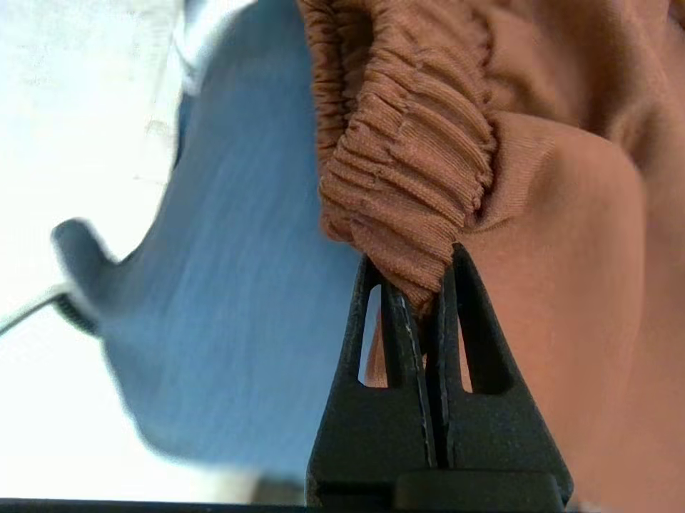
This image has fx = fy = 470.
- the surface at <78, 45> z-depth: 25.4 in
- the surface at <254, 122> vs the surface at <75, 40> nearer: the surface at <254, 122>
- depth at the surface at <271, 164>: 7.4 in
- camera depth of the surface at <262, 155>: 7.4 in
